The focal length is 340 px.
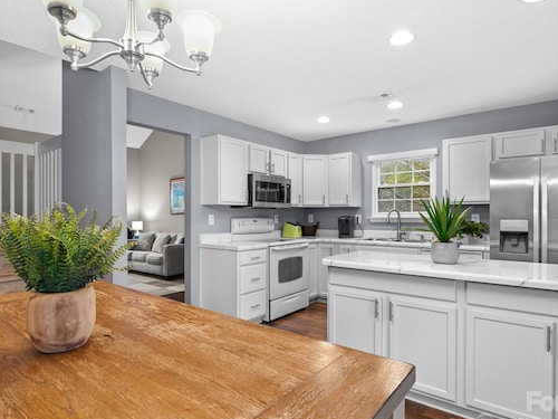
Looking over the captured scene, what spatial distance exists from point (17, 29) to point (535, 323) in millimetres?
3627

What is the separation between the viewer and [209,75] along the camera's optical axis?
122 inches

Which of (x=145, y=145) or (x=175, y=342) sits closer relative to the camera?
(x=175, y=342)

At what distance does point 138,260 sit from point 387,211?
15.7 feet

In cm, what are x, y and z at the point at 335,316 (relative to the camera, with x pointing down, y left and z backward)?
(78, -41, -243)

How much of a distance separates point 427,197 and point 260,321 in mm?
2776

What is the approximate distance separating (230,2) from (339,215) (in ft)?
12.5

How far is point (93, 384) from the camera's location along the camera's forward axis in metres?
0.73

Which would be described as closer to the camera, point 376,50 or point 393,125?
point 376,50

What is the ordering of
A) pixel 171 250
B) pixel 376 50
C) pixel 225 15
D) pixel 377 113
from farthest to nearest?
1. pixel 171 250
2. pixel 377 113
3. pixel 376 50
4. pixel 225 15

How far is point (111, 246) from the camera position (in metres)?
0.98

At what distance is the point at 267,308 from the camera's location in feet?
12.7

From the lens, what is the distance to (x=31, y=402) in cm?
66

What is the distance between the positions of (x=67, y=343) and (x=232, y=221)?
357 centimetres

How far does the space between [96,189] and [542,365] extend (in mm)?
3488

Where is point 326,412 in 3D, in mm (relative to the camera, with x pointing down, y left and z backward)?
(383, -90, -627)

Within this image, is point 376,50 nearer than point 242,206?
Yes

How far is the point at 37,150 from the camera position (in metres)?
4.51

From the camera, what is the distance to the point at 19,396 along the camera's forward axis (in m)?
0.68

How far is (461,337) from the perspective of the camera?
1.91 m

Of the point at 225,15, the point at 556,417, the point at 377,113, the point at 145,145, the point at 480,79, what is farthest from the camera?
the point at 145,145

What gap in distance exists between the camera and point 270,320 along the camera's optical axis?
3920 millimetres

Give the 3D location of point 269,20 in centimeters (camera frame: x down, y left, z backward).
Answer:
(-120, 6, -219)
